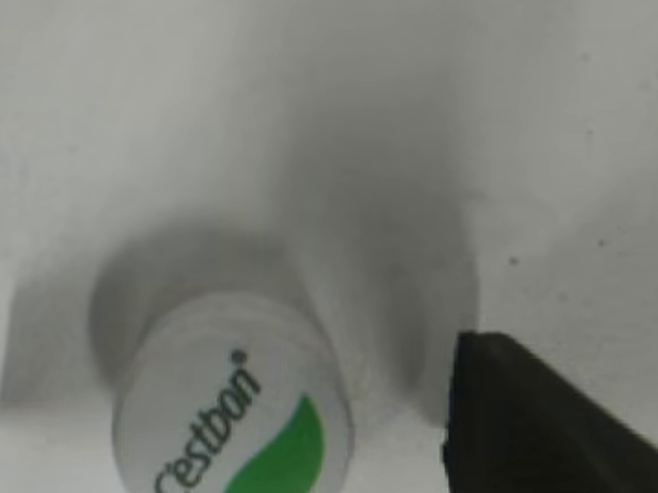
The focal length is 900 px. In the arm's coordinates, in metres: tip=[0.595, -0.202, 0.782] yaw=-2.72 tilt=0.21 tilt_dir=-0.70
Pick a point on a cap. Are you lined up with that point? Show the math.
Cap: at (232, 435)
Going straight down, the gripper lands at: (216, 407)
Offset right in the image ≈ 0.003 m
Offset up in the image ≈ 0.003 m
Image right, in the arm's axes = (cos(yaw), sin(yaw)) = (cos(-2.72), sin(-2.72)) = (-0.912, -0.409)
Image up, in the arm's axes = (-sin(yaw), cos(yaw)) = (0.409, -0.912)
Move = offset right * image right + offset up * image up = 0.003 * (-0.912, -0.409) + 0.003 * (0.409, -0.912) = (-0.002, -0.004) m
New position = tip + move = (0.595, -0.202) + (-0.002, -0.004) = (0.593, -0.206) m
Length of the move = sqrt((-0.002)^2 + (-0.004)^2) = 0.004 m
Lined up (within 0.02 m)? 0.004 < 0.02, so yes
